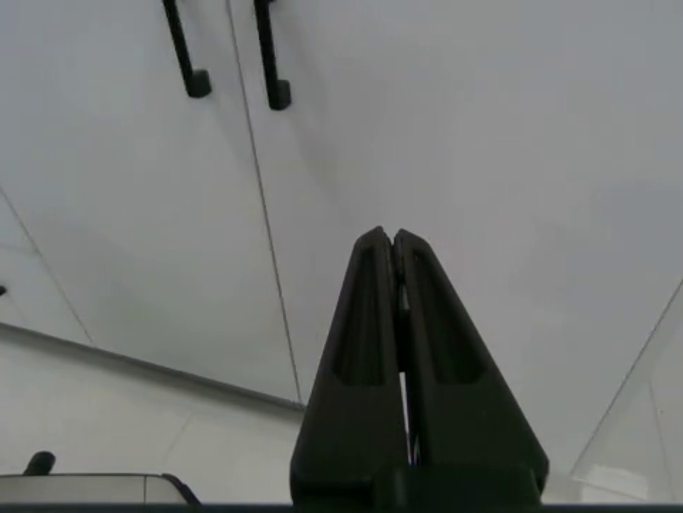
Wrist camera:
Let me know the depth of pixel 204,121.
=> 17.4 inches
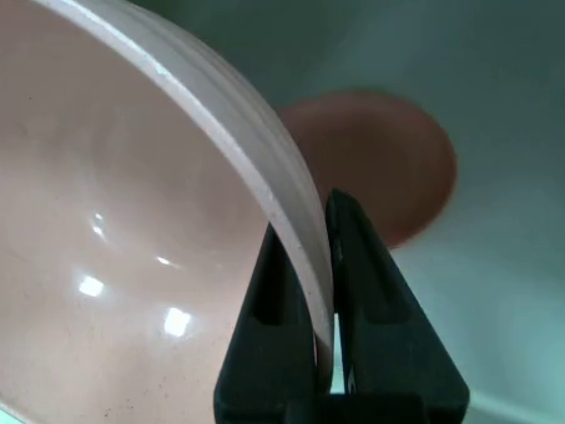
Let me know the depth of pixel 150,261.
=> 6.5 inches
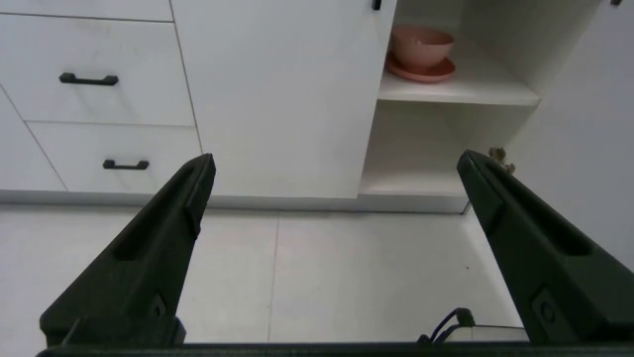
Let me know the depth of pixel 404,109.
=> 44.2 inches
